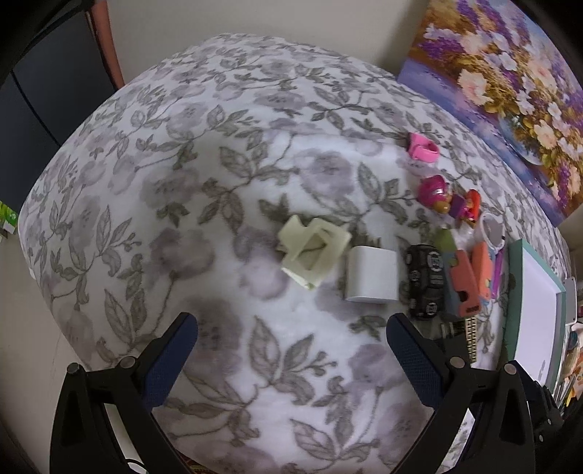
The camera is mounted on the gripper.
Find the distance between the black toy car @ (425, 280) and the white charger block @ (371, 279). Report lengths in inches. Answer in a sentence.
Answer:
The real-world distance between the black toy car @ (425, 280) and the white charger block @ (371, 279) is approximately 2.2 inches.
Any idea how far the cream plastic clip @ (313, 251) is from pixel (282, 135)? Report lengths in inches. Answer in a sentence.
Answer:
The cream plastic clip @ (313, 251) and pixel (282, 135) sit about 5.8 inches from each other.
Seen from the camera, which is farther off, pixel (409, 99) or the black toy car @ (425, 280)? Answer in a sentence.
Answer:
Looking at pixel (409, 99) and the black toy car @ (425, 280), the one further back is pixel (409, 99).
